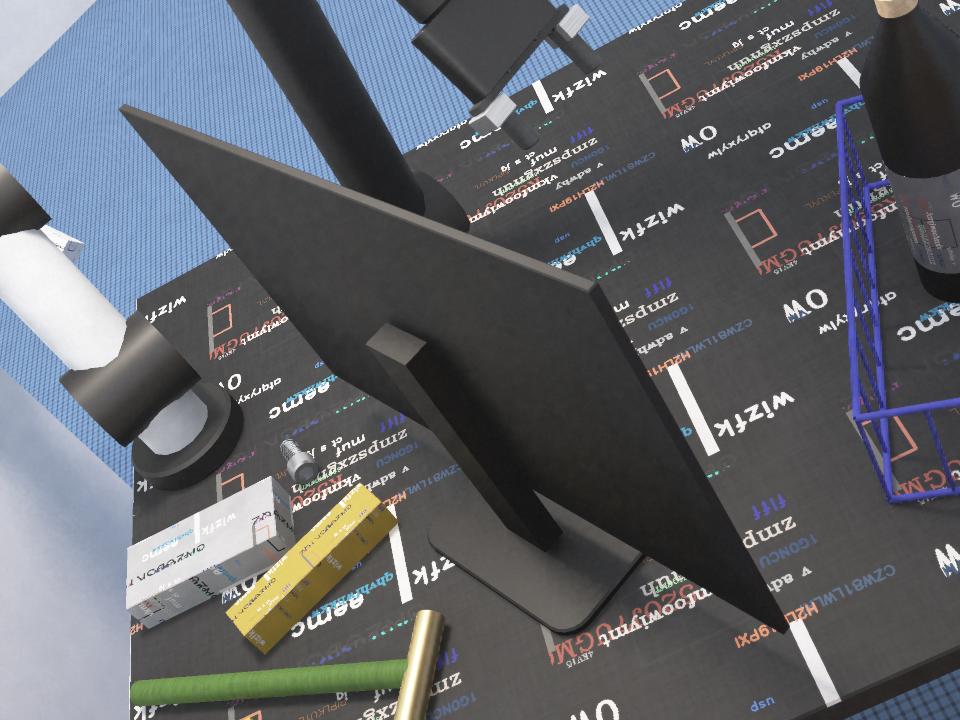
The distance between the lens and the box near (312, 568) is 1.23 metres.
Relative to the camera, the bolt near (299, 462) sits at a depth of 1.36 metres.
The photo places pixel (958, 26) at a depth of 1.39 metres.
